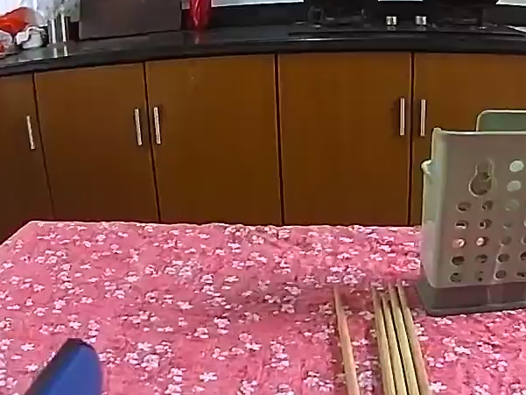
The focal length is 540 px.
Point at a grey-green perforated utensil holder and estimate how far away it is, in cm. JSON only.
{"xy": [506, 190], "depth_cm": 36.7}
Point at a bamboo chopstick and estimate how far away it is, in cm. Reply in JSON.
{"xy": [346, 344], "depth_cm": 36.2}
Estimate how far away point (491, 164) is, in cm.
35.9
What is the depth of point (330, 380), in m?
0.33
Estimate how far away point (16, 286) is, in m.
0.43
